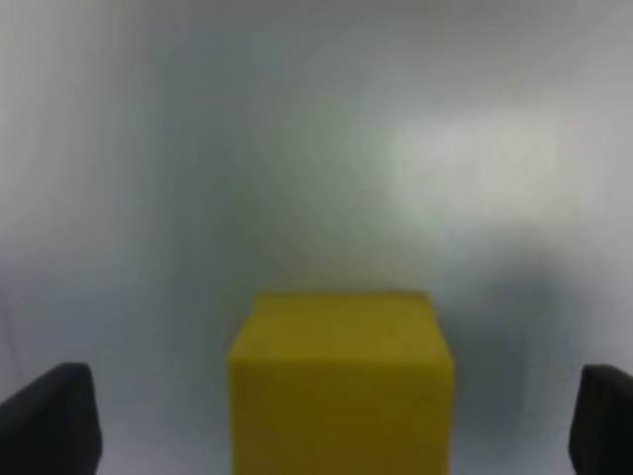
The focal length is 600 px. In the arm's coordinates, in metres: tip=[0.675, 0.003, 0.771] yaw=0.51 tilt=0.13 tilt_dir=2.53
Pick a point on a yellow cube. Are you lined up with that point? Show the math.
Yellow cube: pixel (341, 380)
Where the gripper would land: (338, 387)
Gap right in the picture ≈ 0.001 m
Gap up in the picture ≈ 0.006 m
Picture right, in the arm's axes = (cos(yaw), sin(yaw)) = (cos(0.51), sin(0.51)) = (0.873, 0.488)
Picture up, in the arm's axes = (-sin(yaw), cos(yaw)) = (-0.488, 0.873)
Move = gap right × picture right + gap up × picture up = 0.001 × (0.873, 0.488) + 0.006 × (-0.488, 0.873) = (-0.002, 0.006) m
New position = tip + move = (0.675, 0.003) + (-0.002, 0.006) = (0.673, 0.009) m
Distance to move = √((-0.002)² + 0.006²) = 0.006 m
Lined up (within 0.02 m)? 0.006 < 0.02, so yes
